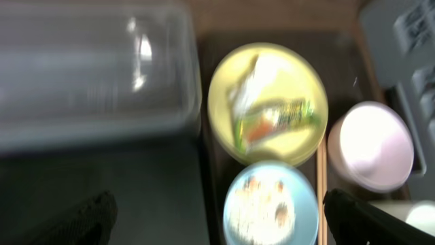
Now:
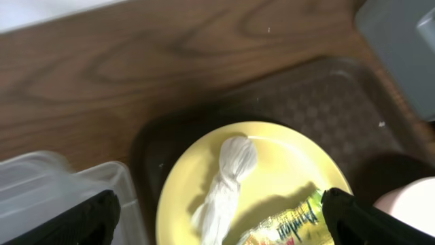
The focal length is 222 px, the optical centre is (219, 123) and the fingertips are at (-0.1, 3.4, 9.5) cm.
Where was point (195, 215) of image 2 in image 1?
[231, 94]
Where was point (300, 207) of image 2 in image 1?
[294, 108]
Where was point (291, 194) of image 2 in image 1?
[290, 101]
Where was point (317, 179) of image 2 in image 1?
[308, 97]
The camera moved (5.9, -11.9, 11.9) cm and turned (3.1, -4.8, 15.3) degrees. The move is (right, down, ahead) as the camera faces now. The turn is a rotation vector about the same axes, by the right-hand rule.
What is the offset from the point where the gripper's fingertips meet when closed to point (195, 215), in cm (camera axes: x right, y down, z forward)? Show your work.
Match in image 1: (231, 94)
Lens distortion: small
Corrected for the turn = (231, 94) rotated by (-3.1, 4.8, -15.3) degrees = (243, 101)
Disparity in y = 101 - 215 = -114 px
Pixels from centre = 101 - 123 = -22 px
Depth = (focal length × move down - pixels from centre × move ahead) / disparity = (222 × (-11.9) - (-22) × 11.9) / (-114) = (-2641.8 - (-261.8)) / (-114) = -2380 / (-114) = 20.9 cm
Right of the camera = (x - centre x) × depth / focal length = (195 - 219) × 20.9 / 222 = -2.3 cm
Down from the camera = (y - centre y) × depth / focal length = (215 - 123) × 20.9 / 222 = 8.7 cm
From the fingertips = (right, down, depth) - fingertips = (-2.3, 8.7, 20.9) - (-0.1, 3.4, 9.5) = (-2.2, 5.3, 11.4) cm
If I closed now, would that point be between the fingertips? no
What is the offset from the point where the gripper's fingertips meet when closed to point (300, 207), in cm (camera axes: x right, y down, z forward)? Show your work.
Match in image 1: (294, 108)
Lens distortion: small
Corrected for the turn = (294, 108) rotated by (-3.1, 4.8, -15.3) degrees = (309, 97)
Disparity in y = 97 - 207 = -110 px
Pixels from centre = 97 - 123 = -26 px
Depth = (focal length × move down - pixels from centre × move ahead) / disparity = (222 × (-11.9) - (-26) × 11.9) / (-110) = (-2641.8 - (-309.4)) / (-110) = -2332.4 / (-110) = 21.2 cm
Right of the camera ≈ 7.8 cm
Down from the camera ≈ 8.2 cm
From the fingertips = (right, down, depth) - fingertips = (7.8, 8.2, 21.2) - (-0.1, 3.4, 9.5) = (7.9, 4.8, 11.7) cm
If I closed now, would that point be between the fingertips? no
